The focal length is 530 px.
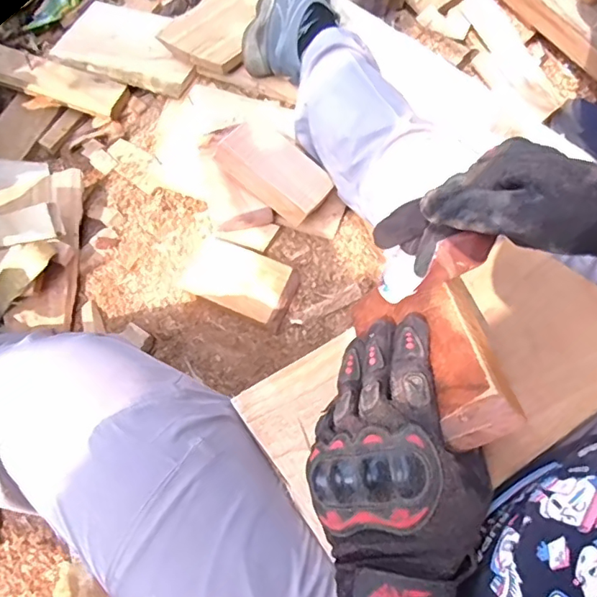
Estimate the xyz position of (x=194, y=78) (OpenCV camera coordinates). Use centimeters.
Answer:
(-19.8, -42.0, 100.3)

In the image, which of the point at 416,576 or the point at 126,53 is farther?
the point at 126,53

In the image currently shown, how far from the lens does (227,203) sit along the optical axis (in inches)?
30.71

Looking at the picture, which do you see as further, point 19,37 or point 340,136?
point 19,37

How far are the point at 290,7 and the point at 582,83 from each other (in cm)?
51.5

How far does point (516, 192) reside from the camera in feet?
1.107

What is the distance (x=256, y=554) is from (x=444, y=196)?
0.908ft

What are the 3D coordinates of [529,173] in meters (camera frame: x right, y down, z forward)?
(0.150, -0.081, 0.338)

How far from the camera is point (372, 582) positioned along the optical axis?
29.7 cm

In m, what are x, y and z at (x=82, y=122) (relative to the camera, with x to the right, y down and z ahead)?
(-0.438, -0.357, 1.070)

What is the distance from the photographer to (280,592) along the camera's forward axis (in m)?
0.353

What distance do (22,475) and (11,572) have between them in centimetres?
42.0

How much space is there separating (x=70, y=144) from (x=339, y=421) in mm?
961

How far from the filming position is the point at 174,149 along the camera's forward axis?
855 millimetres

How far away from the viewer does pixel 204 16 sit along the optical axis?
3.356ft

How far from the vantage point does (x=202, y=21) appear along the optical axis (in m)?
1.018

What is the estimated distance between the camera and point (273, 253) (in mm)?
799

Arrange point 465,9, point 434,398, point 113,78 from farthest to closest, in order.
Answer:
point 113,78
point 465,9
point 434,398

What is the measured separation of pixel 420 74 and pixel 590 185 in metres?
0.612

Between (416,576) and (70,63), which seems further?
(70,63)

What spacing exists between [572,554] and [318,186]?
58.7cm

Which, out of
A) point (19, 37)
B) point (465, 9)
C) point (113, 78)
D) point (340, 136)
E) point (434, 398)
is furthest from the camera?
point (19, 37)

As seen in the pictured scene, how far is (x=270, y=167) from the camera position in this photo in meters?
0.739
